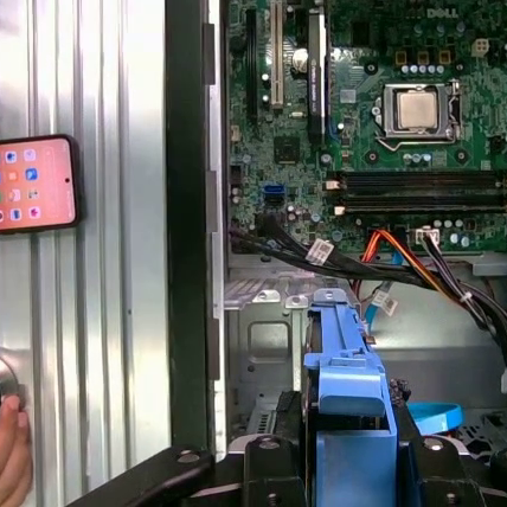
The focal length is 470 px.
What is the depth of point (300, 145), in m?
0.39
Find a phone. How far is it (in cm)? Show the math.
Location: (7, 186)
Endpoints: (1, 141), (9, 232)
Size in pixels = sqrt((9 - 1)**2 + (232 - 141)**2) = 91 px
Physical size ~ 7.8 cm
Depth = focal length * physical size / size in pixels = 470 * 7.8 / 91 = 40.3 cm
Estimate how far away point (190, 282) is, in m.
0.23
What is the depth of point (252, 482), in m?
0.09
